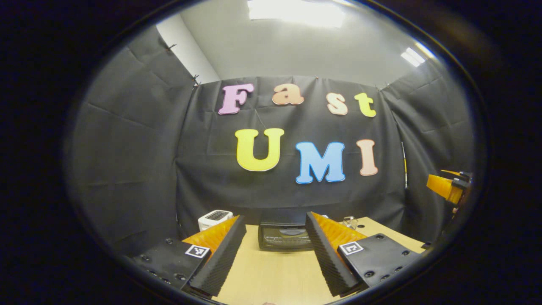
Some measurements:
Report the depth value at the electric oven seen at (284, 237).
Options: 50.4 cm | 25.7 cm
50.4 cm
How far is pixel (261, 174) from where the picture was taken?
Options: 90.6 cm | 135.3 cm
90.6 cm
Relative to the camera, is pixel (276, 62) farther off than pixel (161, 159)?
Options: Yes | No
Yes
